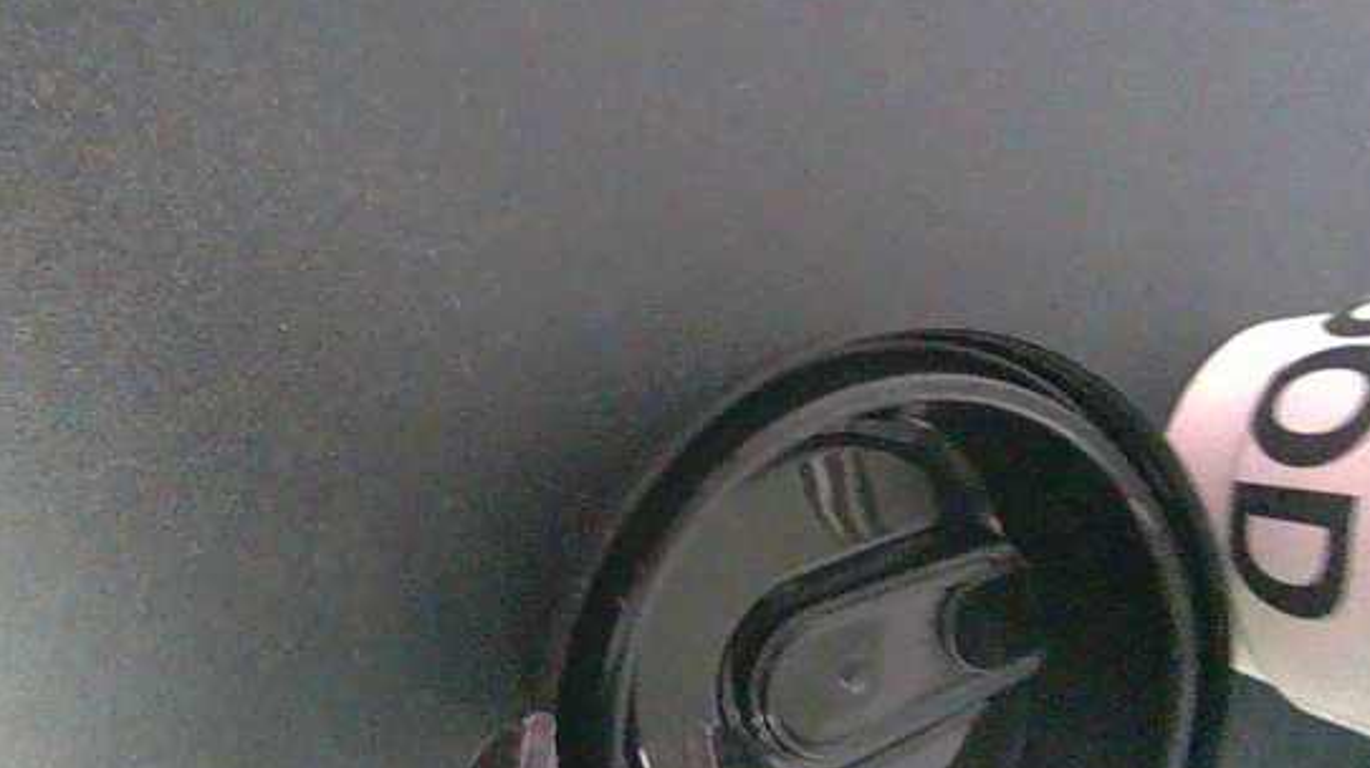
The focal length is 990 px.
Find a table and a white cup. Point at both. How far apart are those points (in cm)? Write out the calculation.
Table: pixel (175, 205), depth ≈ 10.1 cm
White cup: pixel (1310, 559), depth ≈ 12.9 cm
Gap in the image plane ≈ 14.3 cm
Depth gap = 12.9 - 10.1 = 2.8 cm
Straight-line distance = √(gap in the image plane² + depth gap²) = √(14.3² + 2.8²) = 14.6 cm
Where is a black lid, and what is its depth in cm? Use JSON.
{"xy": [906, 663], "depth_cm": 13.4}
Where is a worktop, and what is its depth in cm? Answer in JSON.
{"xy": [251, 180], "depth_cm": 10.4}
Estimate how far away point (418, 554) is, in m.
0.113
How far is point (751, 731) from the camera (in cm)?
12.8
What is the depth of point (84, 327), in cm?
9.9
